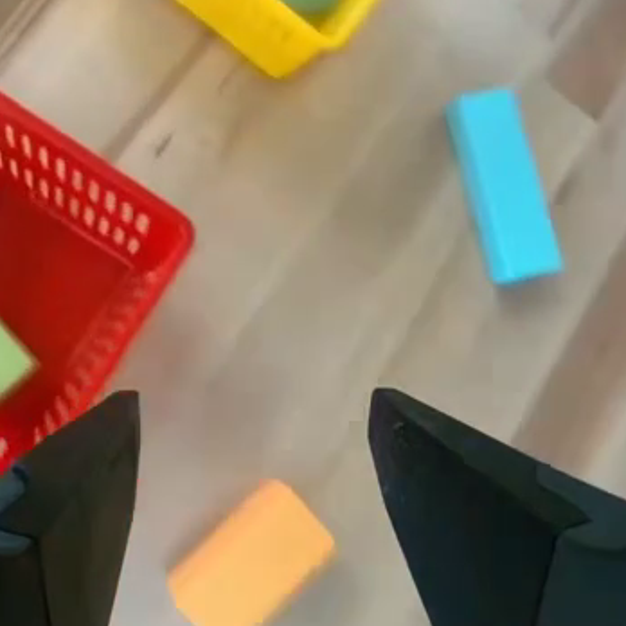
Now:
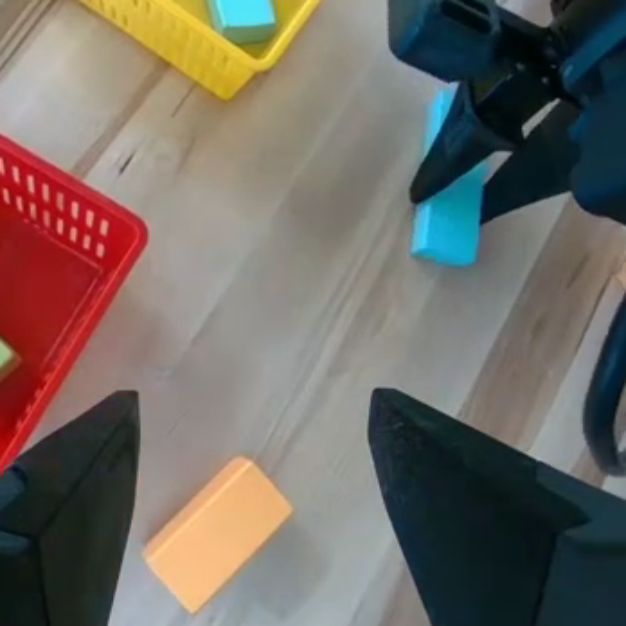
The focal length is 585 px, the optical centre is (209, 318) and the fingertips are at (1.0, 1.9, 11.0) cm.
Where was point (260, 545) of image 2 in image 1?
[299, 581]
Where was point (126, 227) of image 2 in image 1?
[169, 224]
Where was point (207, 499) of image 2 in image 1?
[237, 525]
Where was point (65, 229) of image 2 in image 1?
[95, 220]
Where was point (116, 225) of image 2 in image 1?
[156, 221]
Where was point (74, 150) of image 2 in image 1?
[106, 128]
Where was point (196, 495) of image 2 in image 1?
[225, 521]
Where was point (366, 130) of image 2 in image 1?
[431, 121]
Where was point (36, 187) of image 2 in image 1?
[67, 173]
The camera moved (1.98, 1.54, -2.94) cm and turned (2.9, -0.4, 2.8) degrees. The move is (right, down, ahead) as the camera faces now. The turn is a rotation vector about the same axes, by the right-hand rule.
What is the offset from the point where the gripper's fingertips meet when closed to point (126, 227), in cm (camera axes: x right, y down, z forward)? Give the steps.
Same point in image 1: (169, 224)
Lens distortion: small
Corrected for the turn = (169, 224) rotated by (-2.9, 0.4, -2.8) degrees = (170, 256)
Parallax in x = 170 - 126 = 44 px
Pixels from centre = 170 - 209 = -39 px
Depth = (focal length · move right - pixels from centre · move ahead) / parallax = (585 · 1.98 - (-39) · (-2.94)) / 44 = (1158.3 - 114.66) / 44 = 1043.64 / 44 = 23.7 cm
Right of the camera = (x - centre x) · depth / focal length = (126 - 209) · 23.7 / 585 = -3.4 cm
Down from the camera = (y - centre y) · depth / focal length = (227 - 318) · 23.7 / 585 = -3.7 cm
From the fingertips = (right, down, depth) - fingertips = (-3.4, -3.7, 23.7) - (1.0, 1.9, 11.0) = (-4.4, -5.6, 12.7) cm
Between the fingers? no
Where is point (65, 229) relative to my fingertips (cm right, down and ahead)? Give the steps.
Same point in image 1: (95, 220)
Lens distortion: small
Corrected for the turn = (95, 220) rotated by (-2.9, 0.4, -2.8) degrees = (96, 256)
Parallax in x = 96 - 65 = 31 px
Pixels from centre = 96 - 209 = -113 px
Depth = (focal length · move right - pixels from centre · move ahead) / parallax = (585 · 1.98 - (-113) · (-2.94)) / 31 = (1158.3 - 332.22) / 31 = 826.08 / 31 = 26.6 cm
Right of the camera = (x - centre x) · depth / focal length = (65 - 209) · 26.6 / 585 = -6.5 cm
Down from the camera = (y - centre y) · depth / focal length = (229 - 318) · 26.6 / 585 = -4.0 cm
From the fingertips = (right, down, depth) - fingertips = (-6.5, -4.0, 26.6) - (1.0, 1.9, 11.0) = (-7.5, -5.9, 15.6) cm
Between the fingers? no
